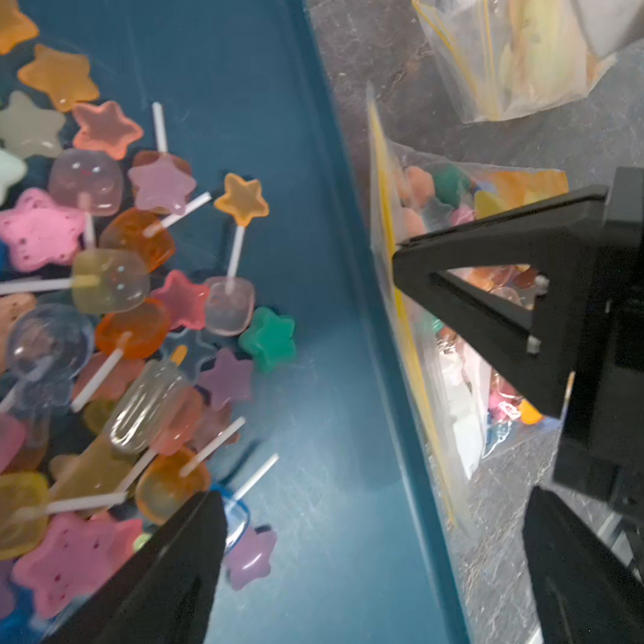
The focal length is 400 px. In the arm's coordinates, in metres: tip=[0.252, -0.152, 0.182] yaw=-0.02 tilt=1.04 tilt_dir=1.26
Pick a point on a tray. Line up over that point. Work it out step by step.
Tray: at (183, 18)
Going straight down, the gripper lands at: (263, 518)
Gap right in the picture ~ -0.080 m
Gap up in the picture ~ 0.195 m
Picture right, in the arm's axes = (cos(yaw), sin(yaw)) = (cos(-0.02), sin(-0.02)) = (1.000, -0.020)
Picture up, in the arm's axes = (-sin(yaw), cos(yaw)) = (0.020, 1.000)
Move = gap right * picture right + gap up * picture up = -0.080 * (1.000, -0.020) + 0.195 * (0.020, 1.000) = (-0.076, 0.197) m
Target = tip + move = (0.252, -0.152) + (-0.076, 0.197) = (0.176, 0.045) m
Distance to move = sqrt((-0.076)**2 + 0.197**2) = 0.211 m
Lined up already (within 0.02 m)? 0.211 >= 0.02, so no
